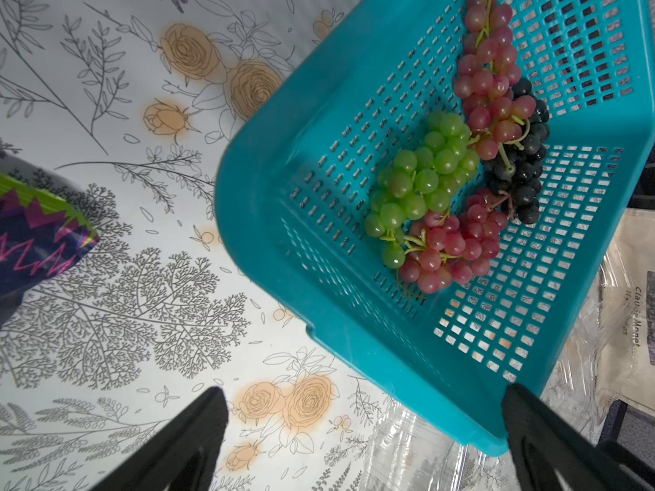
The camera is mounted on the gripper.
How far do you have to raise or lower the gripper, in its own frame, to point straight at the grapes seen at (446, 181)?

You need 0.8 in up.

Is the closest approach of the TCP's axis to the red bunches seen at (446, 248) within 1.7 in? Reply YES or NO.

NO.

Project the fingertip-to-grapes seen at (446, 181) vector onto the approach axis: how long is it?

6.5 in.

How far must the arm move sideways so the gripper is aligned with the grapes seen at (446, 181)?

2.8 in to the right to line up with the grapes seen at (446, 181).

What's the along-axis gap between the gripper tips and the red bunches seen at (446, 248)?

Around 6.0 in forward.

